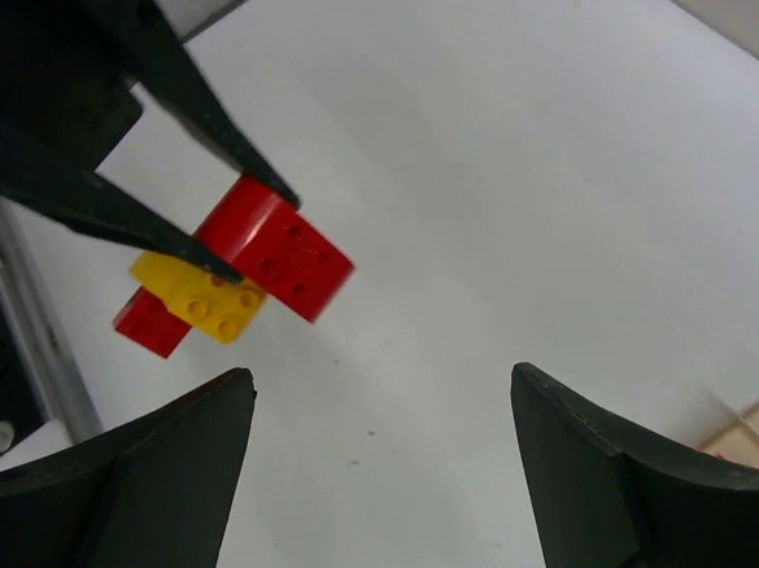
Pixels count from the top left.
Would you need to add to the yellow lego at (217, 306)'s x-coordinate to reach the centre's x?
a) yes
b) no
-> a
If you swept your gaze across the photo from one side edge to the other, which edge, left or right, should you start from to reach the red lego at (144, 320) as late as possible?
a) right
b) left
-> a
